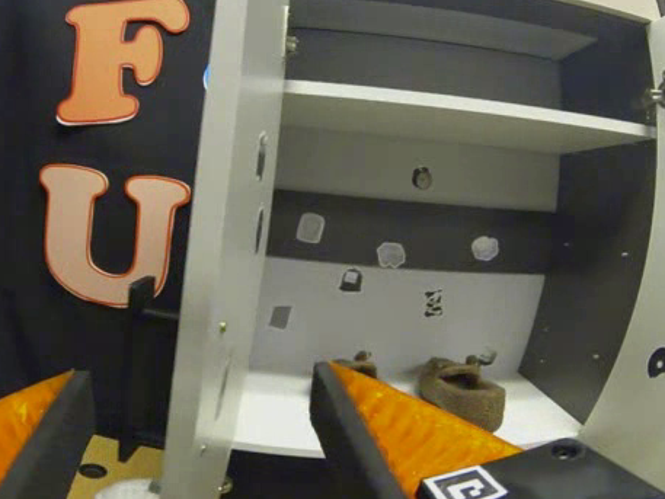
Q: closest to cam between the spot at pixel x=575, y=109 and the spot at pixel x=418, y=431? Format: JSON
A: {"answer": "spot at pixel x=418, y=431"}
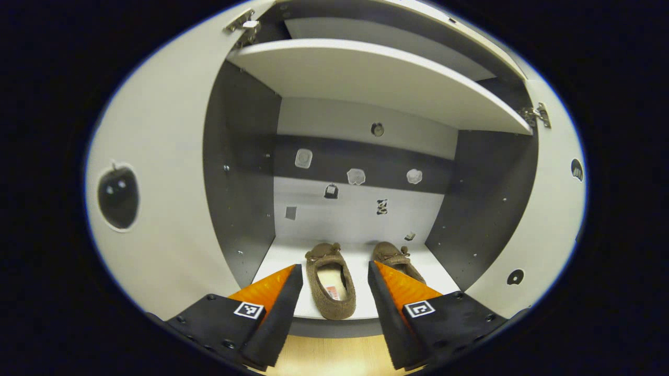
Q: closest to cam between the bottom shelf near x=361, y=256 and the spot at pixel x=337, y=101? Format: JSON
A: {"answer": "spot at pixel x=337, y=101"}
